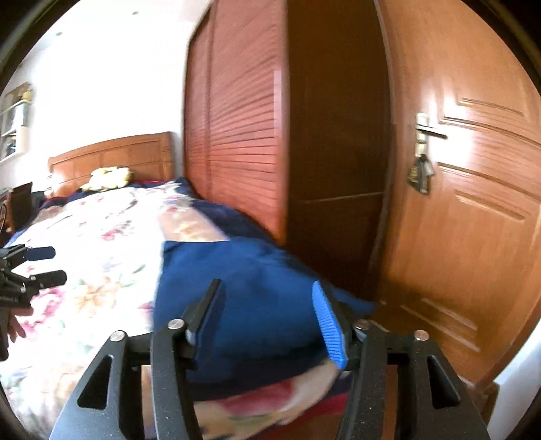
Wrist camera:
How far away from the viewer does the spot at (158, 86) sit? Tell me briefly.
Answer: The range from the camera to the spot at (158, 86) is 57.0 inches.
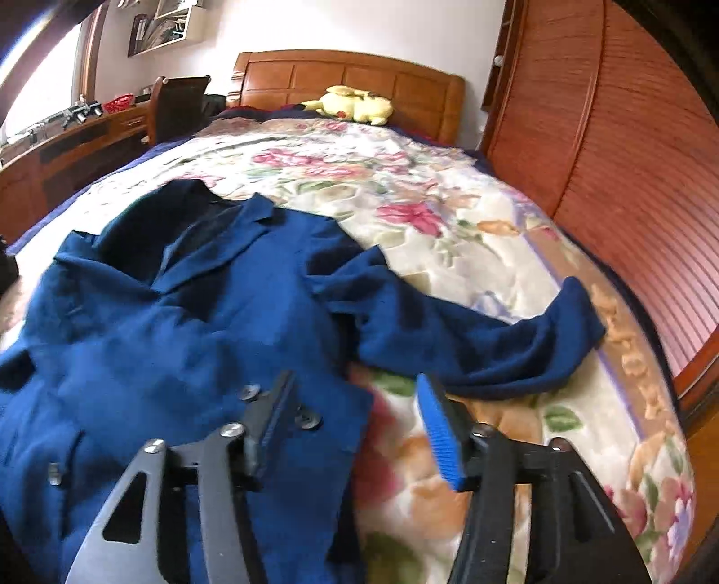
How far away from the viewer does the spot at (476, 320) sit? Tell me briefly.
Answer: The range from the camera to the spot at (476, 320) is 9.7 inches.
